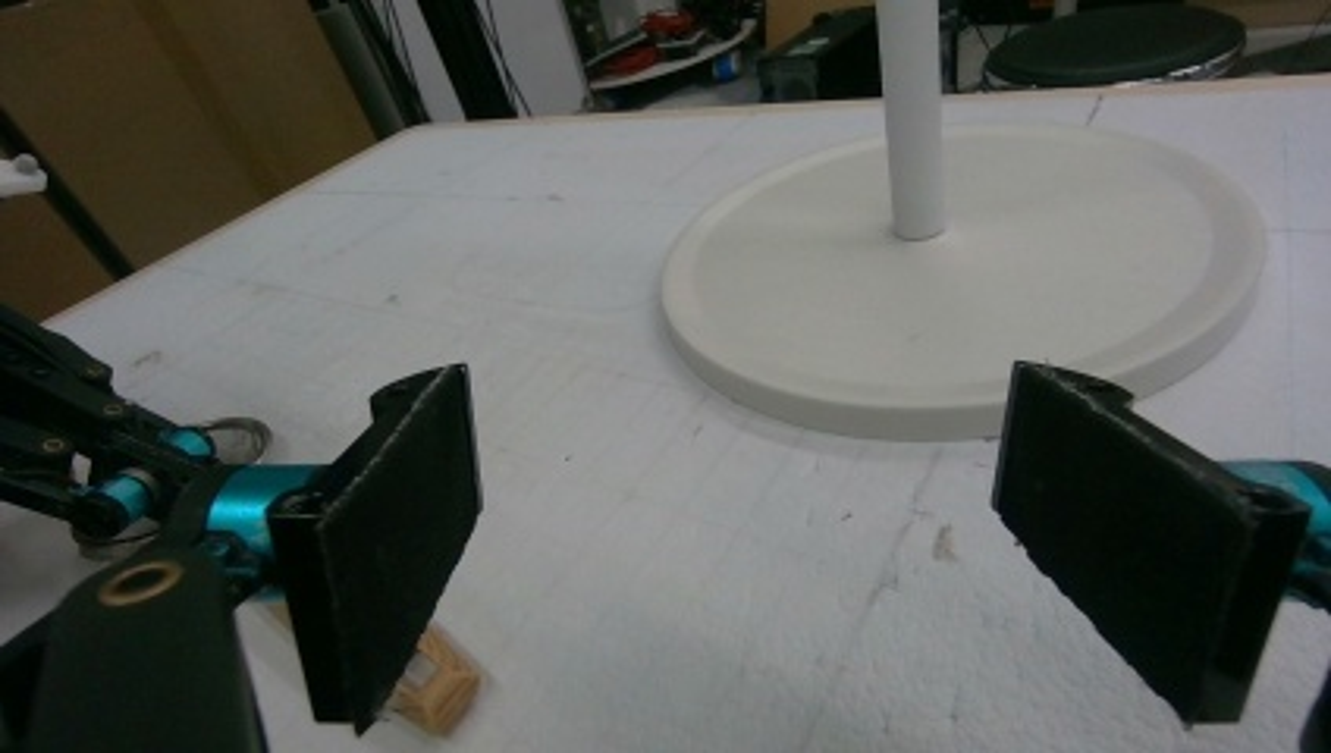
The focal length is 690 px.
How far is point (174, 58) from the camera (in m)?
1.59
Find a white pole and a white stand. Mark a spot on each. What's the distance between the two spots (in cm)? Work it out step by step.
White pole: pixel (911, 149), depth ≈ 24.1 cm
White stand: pixel (858, 327), depth ≈ 22.6 cm
Difference in the image plane ≈ 6.8 cm
Depth difference = 24.1 − 22.6 = 1.5 cm
Total distance = √(difference in the image plane² + depth difference²) = √(6.8² + 1.5²) = 7.0 cm
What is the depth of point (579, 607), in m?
0.18
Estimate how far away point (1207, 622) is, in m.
0.07
